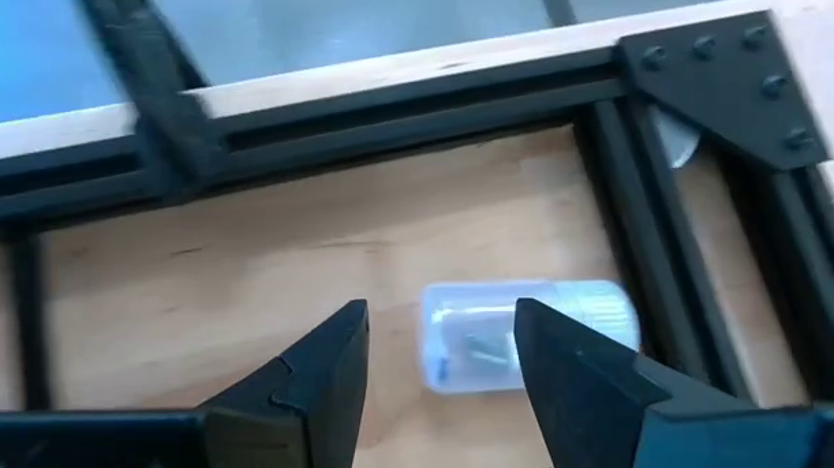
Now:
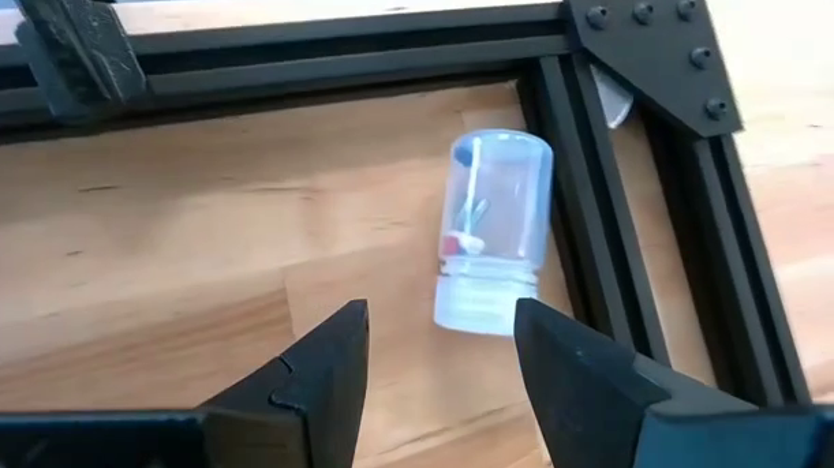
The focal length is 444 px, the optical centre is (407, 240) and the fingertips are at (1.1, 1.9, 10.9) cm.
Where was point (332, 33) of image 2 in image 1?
[391, 99]
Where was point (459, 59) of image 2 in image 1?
[511, 111]
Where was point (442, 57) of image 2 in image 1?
[496, 112]
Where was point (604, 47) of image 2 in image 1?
[662, 86]
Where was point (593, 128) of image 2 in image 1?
[654, 168]
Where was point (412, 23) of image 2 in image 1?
[466, 82]
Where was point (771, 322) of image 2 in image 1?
out of view
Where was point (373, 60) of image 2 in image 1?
[425, 121]
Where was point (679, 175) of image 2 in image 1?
[758, 209]
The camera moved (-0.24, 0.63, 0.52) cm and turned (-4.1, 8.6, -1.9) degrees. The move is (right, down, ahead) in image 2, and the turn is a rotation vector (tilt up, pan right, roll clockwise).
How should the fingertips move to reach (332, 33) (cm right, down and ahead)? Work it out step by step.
Same point in image 1: (391, 99)
Lens distortion: small
Without the rotation = (391, 99) rotated by (4.1, -8.6, 1.9) degrees = (328, 59)
Disparity in y = 59 − 33 = 26 px
Pixels from centre = 59 − 240 = -181 px
Depth = (focal length × move down − pixels from centre × move ahead) ÷ disparity = (444 × 0.63 − (-181) × 0.52) ÷ 26 = (279.72 − (-94.12)) ÷ 26 = 373.84 ÷ 26 = 14.4 cm
Right of the camera = (x − centre x) × depth ÷ focal length = (332 − 407) × 14.4 ÷ 444 = -2.4 cm
Down from the camera = (y − centre y) × depth ÷ focal length = (33 − 240) × 14.4 ÷ 444 = -6.7 cm
Offset = (right, down, depth) − fingertips = (-2.4, -6.7, 14.4) − (1.1, 1.9, 10.9) = (-3.5, -8.6, 3.5) cm
If I closed now, would that point be between the fingertips? no
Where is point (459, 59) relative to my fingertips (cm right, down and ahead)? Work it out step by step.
Same point in image 1: (511, 111)
Lens distortion: small
Without the rotation = (511, 111) rotated by (4.1, -8.6, 1.9) degrees = (449, 82)
Disparity in y = 82 − 59 = 23 px
Pixels from centre = 82 − 240 = -158 px
Depth = (focal length × move down − pixels from centre × move ahead) ÷ disparity = (444 × 0.63 − (-158) × 0.52) ÷ 23 = (279.72 − (-82.16)) ÷ 23 = 361.88 ÷ 23 = 15.7 cm
Right of the camera = (x − centre x) × depth ÷ focal length = (459 − 407) × 15.7 ÷ 444 = 1.8 cm
Down from the camera = (y − centre y) × depth ÷ focal length = (59 − 240) × 15.7 ÷ 444 = -6.4 cm
Offset = (right, down, depth) − fingertips = (1.8, -6.4, 15.7) − (1.1, 1.9, 10.9) = (0.7, -8.3, 4.8) cm
If I closed now, would that point be between the fingertips? no
